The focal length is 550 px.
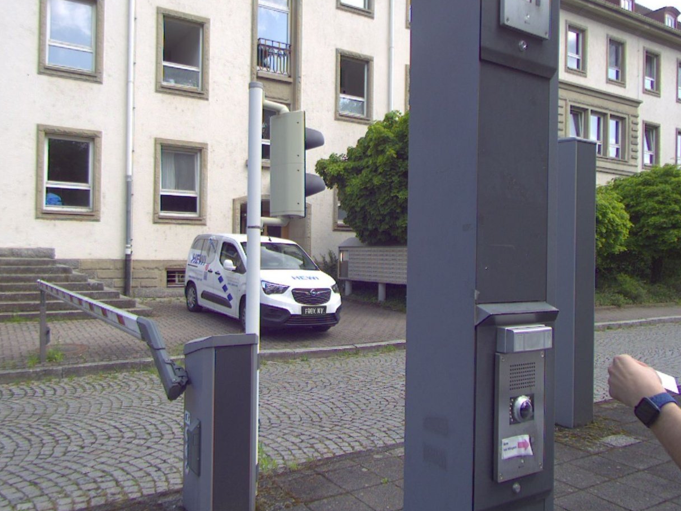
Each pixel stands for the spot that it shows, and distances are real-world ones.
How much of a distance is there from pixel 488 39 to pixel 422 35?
8.4 inches

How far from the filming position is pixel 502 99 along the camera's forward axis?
134 cm

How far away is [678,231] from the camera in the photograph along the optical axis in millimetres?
18864

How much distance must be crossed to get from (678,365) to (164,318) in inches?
336

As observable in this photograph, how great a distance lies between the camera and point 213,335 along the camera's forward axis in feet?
31.0

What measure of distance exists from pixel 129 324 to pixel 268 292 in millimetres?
2712

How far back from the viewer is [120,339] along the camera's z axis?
873 cm

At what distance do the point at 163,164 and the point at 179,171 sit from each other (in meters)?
2.49

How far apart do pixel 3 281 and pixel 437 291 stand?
1062 cm

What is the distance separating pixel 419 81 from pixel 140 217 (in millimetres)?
14420

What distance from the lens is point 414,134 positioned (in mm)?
1346

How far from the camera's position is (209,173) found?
15675mm

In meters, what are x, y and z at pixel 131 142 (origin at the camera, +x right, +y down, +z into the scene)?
(-5.63, -2.91, 14.42)

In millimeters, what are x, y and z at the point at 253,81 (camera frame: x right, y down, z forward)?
(-476, -905, 2959)

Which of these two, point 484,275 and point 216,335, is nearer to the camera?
point 216,335

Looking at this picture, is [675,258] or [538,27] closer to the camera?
[538,27]

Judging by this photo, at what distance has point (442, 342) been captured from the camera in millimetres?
10702

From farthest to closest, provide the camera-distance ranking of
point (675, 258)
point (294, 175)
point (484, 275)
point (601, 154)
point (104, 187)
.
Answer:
point (601, 154) → point (675, 258) → point (484, 275) → point (104, 187) → point (294, 175)

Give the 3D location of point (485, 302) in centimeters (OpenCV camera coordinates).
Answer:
(372, 118, 1481)

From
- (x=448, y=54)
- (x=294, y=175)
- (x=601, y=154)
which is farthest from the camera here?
(x=601, y=154)

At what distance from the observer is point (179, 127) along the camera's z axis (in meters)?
15.2

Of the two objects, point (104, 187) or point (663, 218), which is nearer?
point (104, 187)

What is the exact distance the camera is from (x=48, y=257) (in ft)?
38.4
